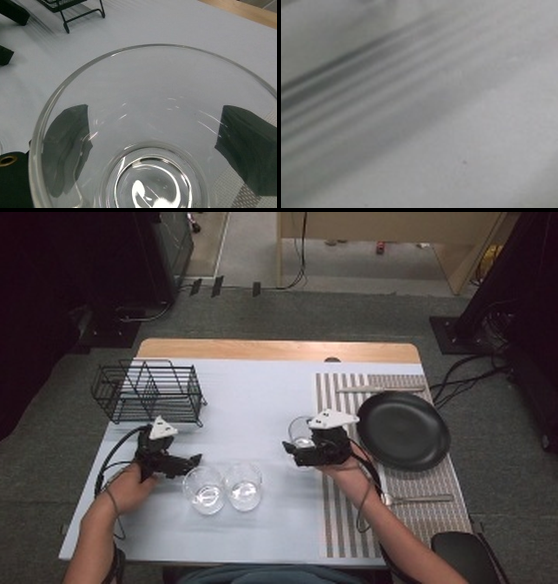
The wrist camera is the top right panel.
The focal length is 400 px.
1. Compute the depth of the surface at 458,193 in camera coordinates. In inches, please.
4 inches.
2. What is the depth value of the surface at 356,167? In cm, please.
10 centimeters.
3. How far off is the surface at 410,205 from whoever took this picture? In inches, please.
4 inches.
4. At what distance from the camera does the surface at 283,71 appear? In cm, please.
11 centimeters.
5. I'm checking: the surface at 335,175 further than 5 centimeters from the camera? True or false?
True.
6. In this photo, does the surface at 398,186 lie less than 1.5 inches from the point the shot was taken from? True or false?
False.
